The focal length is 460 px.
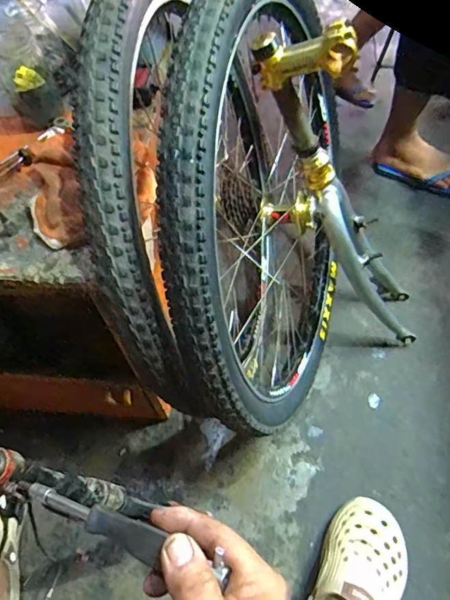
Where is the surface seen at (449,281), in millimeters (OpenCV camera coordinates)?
(495, -41, 1012)

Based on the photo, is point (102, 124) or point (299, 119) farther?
point (299, 119)

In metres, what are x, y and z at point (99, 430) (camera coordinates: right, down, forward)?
(-0.231, 0.239, 0.844)

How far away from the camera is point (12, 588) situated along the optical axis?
719 mm

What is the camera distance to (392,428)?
2.807 ft

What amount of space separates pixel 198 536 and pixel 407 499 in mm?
633

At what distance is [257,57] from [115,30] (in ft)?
0.59

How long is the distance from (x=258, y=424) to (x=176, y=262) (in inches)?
10.44

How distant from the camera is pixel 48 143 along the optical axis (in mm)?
545

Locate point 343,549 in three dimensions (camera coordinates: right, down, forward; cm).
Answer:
(17.9, 37.7, 69.3)

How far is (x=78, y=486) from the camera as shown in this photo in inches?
18.47

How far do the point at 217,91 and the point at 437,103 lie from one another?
3.701ft

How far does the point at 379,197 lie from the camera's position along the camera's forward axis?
1.15 meters

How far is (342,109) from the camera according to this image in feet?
4.48

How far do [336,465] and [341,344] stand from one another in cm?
23.8

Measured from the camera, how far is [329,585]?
0.66 meters

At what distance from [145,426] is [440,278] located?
70.9 cm

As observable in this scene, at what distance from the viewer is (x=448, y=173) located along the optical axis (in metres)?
1.13

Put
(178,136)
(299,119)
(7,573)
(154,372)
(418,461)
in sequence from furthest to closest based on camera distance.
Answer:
1. (418,461)
2. (7,573)
3. (299,119)
4. (154,372)
5. (178,136)

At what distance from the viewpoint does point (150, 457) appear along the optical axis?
86.1cm

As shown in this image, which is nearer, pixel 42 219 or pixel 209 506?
pixel 42 219

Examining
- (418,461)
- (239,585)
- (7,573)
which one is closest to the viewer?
(239,585)

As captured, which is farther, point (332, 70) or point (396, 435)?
point (396, 435)
